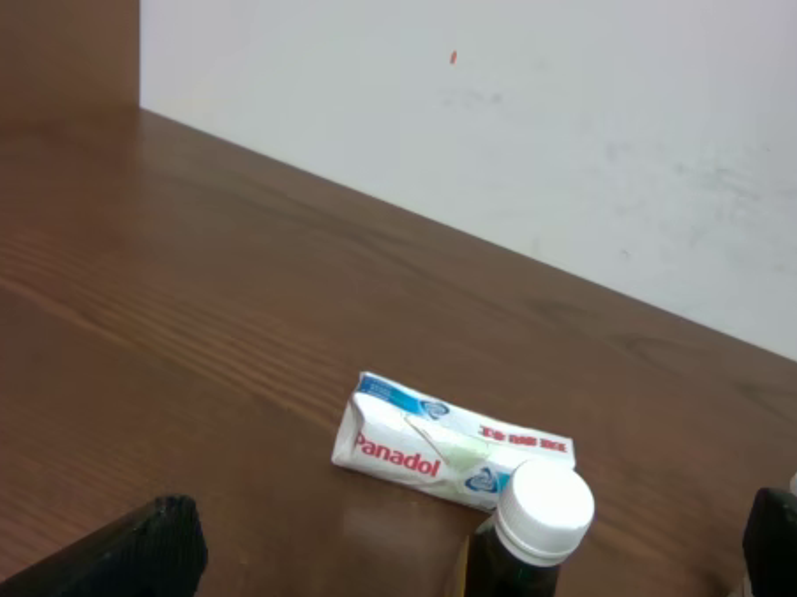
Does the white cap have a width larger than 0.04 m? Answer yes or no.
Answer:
No
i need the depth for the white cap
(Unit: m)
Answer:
0.183
